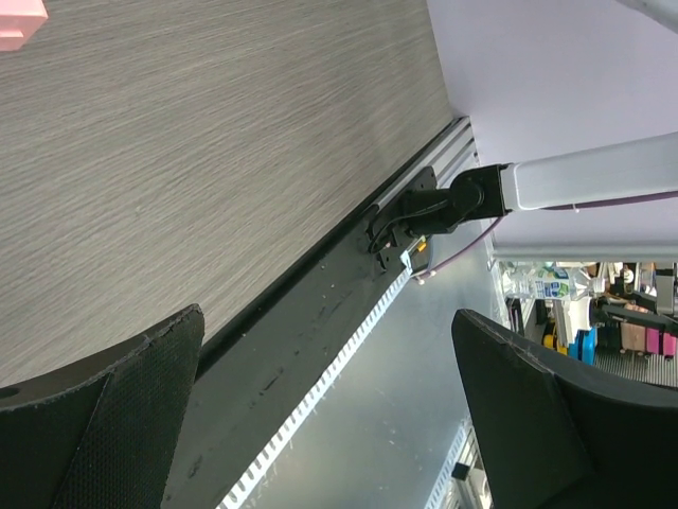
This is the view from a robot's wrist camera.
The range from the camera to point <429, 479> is 67.2 centimetres.
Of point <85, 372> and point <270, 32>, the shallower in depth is point <85, 372>.
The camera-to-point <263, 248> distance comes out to 39.5 centimetres.
